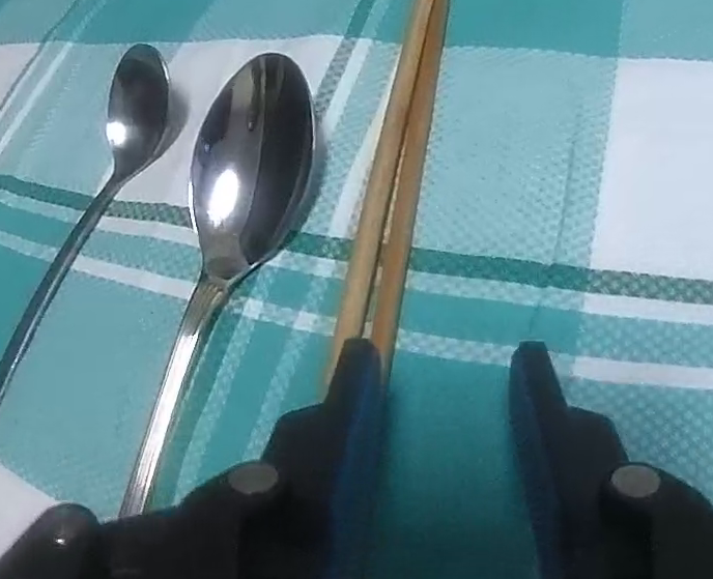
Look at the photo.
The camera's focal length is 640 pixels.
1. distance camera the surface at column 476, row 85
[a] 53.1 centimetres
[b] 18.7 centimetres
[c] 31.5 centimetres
[b]
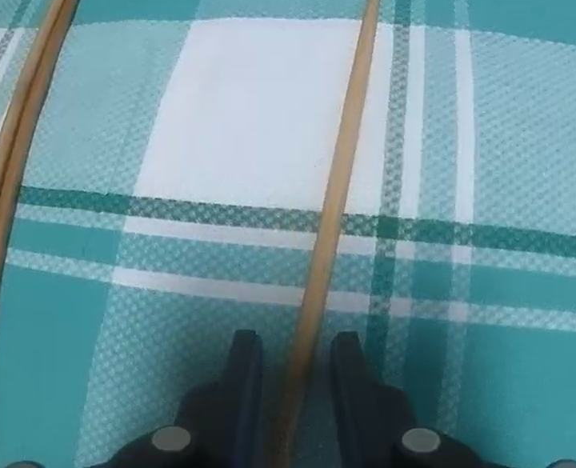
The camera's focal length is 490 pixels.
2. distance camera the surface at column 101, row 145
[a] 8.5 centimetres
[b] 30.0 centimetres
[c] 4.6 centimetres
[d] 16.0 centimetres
[d]
